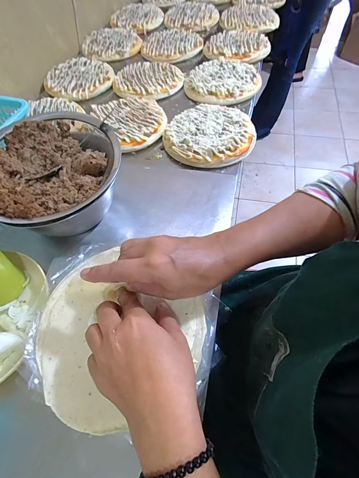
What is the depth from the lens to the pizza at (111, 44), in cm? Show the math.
Edge pixels: (81, 45), (141, 45)
Physical span across the line of sight ≈ 20.0 cm
Span in pixels = 141 - 81 = 60 px
Focal length ≈ 240 px
Depth = focal length · physical span / span in pixels = 240 · 20.0 / 60 = 80.0 cm
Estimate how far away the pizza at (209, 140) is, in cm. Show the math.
Edge pixels: (162, 135), (256, 135)
Physical span across the line of sight ≈ 20.7 cm
Span in pixels = 256 - 162 = 94 px
Depth = focal length · physical span / span in pixels = 240 · 20.7 / 94 = 52.9 cm
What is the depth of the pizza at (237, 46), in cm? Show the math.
Edge pixels: (205, 42), (270, 49)
Physical span across the line of sight ≈ 19.9 cm
Span in pixels = √((270 - 205)² + (49 - 42)²) = 65 px
Depth = focal length · physical span / span in pixels = 240 · 19.9 / 65 = 73.5 cm
